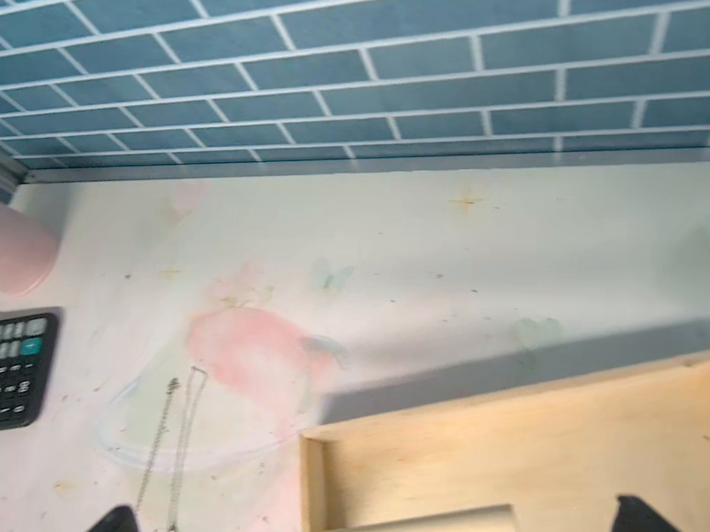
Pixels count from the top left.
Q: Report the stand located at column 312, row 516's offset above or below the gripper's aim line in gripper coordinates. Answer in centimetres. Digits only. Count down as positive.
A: 24
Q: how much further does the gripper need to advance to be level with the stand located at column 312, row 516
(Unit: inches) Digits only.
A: 7
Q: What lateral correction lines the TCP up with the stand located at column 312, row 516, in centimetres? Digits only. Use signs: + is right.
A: -4
